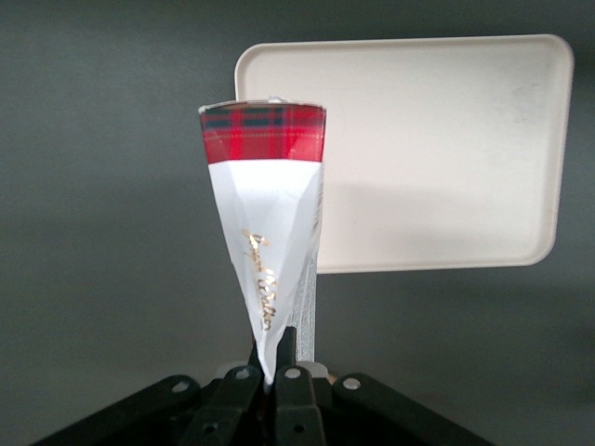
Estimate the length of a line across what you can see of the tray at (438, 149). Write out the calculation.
True size ≈ 26.9 cm
Opposite edges: (402, 40), (410, 269)
Size in the image = √((410 - 402)² + (269 - 40)²) = 229 px
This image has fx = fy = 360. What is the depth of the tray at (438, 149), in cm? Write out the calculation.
Depth = focal length · true size / size in the image = 360 · 26.9 / 229 = 42.3 cm
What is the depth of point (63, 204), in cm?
43.6
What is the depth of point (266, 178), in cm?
12.0
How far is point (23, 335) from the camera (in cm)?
47.0
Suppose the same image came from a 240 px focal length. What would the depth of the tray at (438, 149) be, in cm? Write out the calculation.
Depth = focal length · true size / size in the image = 240 · 26.9 / 229 = 28.2 cm
